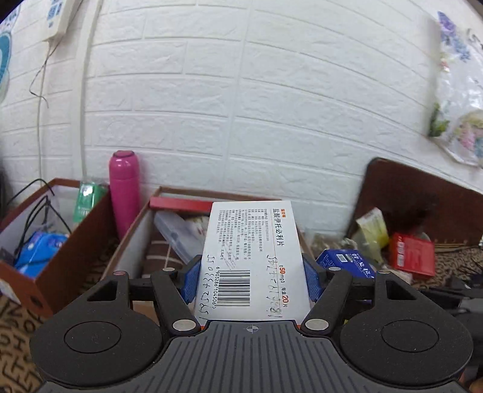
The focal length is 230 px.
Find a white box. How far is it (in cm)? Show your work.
Location: (252, 251)
Endpoints: (201, 262), (302, 262)
Apparent size = 302 − 201 = 101 px
True size ≈ 6.2 cm
Depth = focal length × true size ÷ apparent size = 230 × 6.2 ÷ 101 = 14.1 cm
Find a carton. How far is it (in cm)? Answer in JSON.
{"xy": [142, 239], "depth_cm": 33.9}
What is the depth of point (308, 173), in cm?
46.8
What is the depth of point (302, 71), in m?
0.373
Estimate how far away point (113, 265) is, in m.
0.228
